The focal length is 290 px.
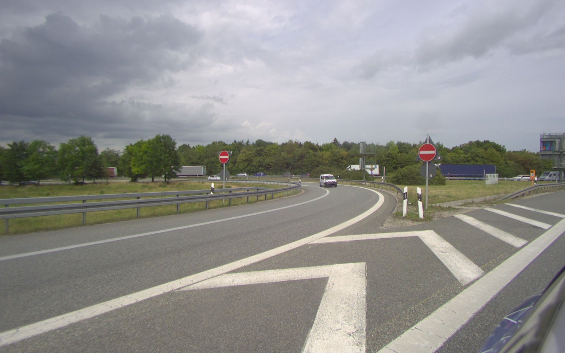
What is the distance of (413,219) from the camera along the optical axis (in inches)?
382

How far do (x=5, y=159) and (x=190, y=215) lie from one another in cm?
9295

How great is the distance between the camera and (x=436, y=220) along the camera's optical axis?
9.20 meters

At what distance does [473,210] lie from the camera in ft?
38.0

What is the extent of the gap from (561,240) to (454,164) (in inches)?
2987

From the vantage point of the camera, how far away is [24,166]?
74669 millimetres

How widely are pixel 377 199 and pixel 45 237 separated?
52.5 feet

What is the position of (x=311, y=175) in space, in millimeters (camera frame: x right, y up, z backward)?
(8306, -491, -74223)

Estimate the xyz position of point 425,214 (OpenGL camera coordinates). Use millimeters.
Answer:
(5124, -1375, -10233)

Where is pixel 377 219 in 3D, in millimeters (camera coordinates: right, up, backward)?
(3166, -1447, -9389)

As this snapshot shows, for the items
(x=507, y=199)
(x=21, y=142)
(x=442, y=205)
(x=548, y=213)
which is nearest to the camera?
(x=548, y=213)

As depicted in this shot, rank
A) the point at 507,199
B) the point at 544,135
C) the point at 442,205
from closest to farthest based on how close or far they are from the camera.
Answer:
the point at 442,205 < the point at 507,199 < the point at 544,135

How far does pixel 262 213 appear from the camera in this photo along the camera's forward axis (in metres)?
11.8

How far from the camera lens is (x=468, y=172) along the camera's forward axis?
72121 mm

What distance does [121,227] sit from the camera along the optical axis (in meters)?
8.96

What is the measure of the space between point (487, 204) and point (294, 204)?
31.0 feet

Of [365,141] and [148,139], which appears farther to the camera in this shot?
[148,139]

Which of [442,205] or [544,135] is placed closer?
[442,205]

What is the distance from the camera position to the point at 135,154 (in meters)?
76.4

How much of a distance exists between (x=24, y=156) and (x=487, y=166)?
11978 cm

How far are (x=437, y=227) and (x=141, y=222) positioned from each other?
9.21m

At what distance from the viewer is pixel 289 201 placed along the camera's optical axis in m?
17.8
